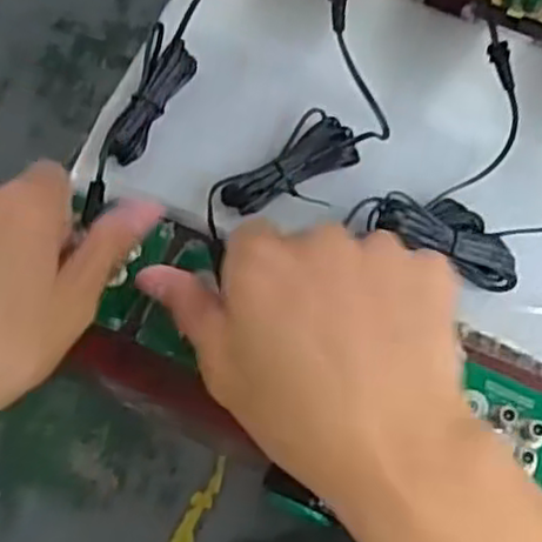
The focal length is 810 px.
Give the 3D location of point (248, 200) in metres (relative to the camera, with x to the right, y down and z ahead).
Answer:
(-0.012, -0.037, 0.422)

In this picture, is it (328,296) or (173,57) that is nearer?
(328,296)

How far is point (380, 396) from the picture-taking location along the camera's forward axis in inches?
11.31

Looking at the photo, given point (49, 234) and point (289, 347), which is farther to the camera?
point (49, 234)

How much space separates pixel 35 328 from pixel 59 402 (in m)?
0.856

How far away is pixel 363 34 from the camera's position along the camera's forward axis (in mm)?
465

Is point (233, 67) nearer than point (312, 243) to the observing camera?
No

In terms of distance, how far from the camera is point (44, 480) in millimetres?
1136

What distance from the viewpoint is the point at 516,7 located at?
37.9 cm

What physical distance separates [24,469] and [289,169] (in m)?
0.860

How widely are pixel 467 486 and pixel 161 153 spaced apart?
0.247m

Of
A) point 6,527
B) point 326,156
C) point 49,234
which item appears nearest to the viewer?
point 49,234

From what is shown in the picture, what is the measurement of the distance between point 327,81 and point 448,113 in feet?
0.234

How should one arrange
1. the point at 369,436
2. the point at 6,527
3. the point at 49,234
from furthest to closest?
the point at 6,527 > the point at 49,234 > the point at 369,436

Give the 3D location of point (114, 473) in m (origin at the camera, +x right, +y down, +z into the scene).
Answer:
(-0.213, 0.275, 1.134)

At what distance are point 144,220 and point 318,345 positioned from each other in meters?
0.138

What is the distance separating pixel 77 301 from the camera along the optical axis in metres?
0.353

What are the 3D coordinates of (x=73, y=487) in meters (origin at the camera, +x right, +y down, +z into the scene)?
(-0.268, 0.293, 1.132)

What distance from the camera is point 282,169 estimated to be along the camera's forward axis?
1.385 feet

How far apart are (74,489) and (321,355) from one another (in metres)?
0.926

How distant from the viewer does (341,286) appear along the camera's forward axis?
0.299 metres

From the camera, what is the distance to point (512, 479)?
28.5 cm

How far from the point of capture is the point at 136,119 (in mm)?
431
